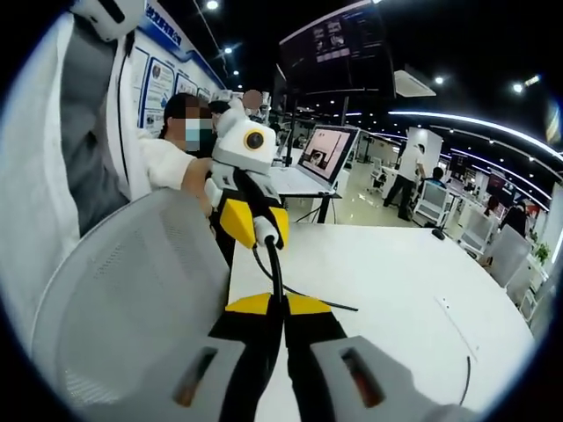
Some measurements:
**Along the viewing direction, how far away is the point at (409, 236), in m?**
~0.732 m.

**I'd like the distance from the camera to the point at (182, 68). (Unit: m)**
~1.783 m.

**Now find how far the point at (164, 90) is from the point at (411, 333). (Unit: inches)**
~110.7 in.

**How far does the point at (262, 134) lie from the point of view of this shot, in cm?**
~21.9 cm.

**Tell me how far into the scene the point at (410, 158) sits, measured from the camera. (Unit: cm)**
~275.2 cm.

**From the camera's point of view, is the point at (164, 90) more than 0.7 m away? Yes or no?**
Yes.

